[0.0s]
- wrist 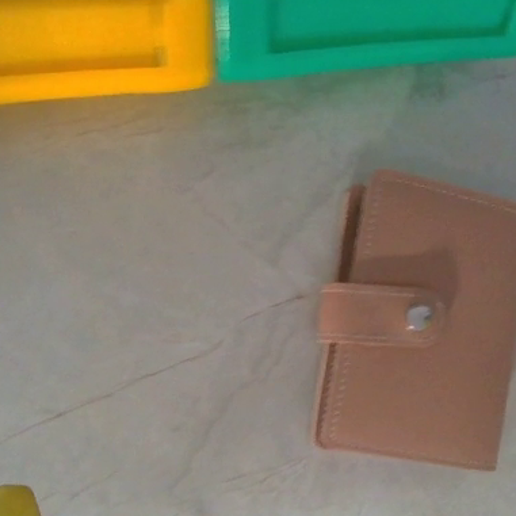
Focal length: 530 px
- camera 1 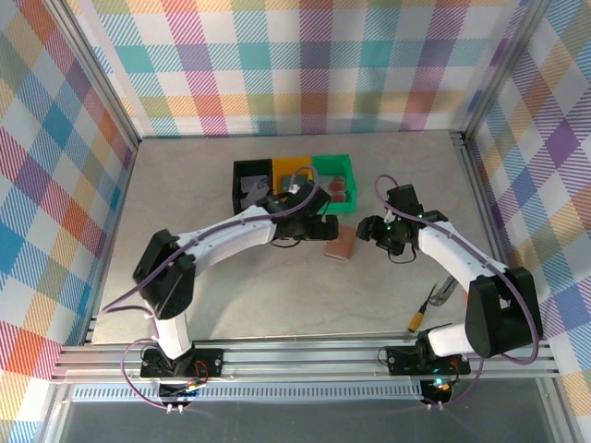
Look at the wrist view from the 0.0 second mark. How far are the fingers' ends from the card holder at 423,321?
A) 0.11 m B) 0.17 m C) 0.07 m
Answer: A)
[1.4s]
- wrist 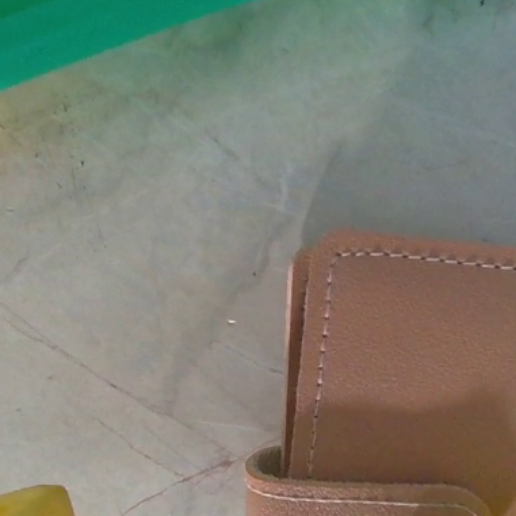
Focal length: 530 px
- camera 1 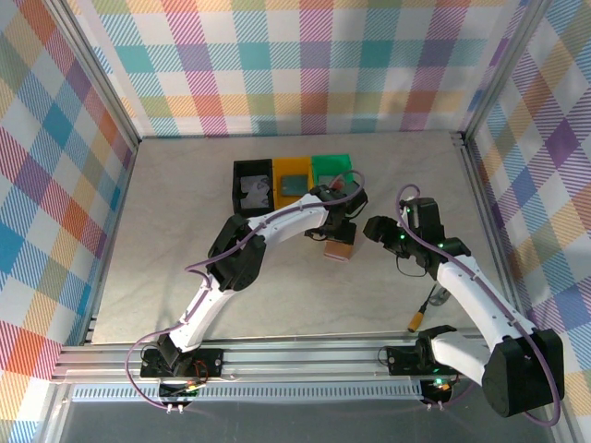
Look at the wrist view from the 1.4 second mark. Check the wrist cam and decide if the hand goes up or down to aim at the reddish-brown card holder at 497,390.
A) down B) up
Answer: B)
